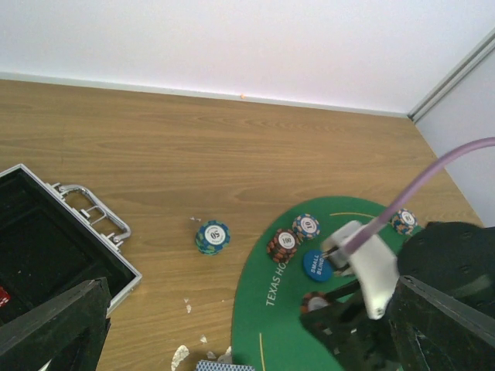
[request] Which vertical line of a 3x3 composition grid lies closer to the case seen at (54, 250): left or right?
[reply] left
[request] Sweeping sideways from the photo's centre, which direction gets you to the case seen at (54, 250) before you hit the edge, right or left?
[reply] left
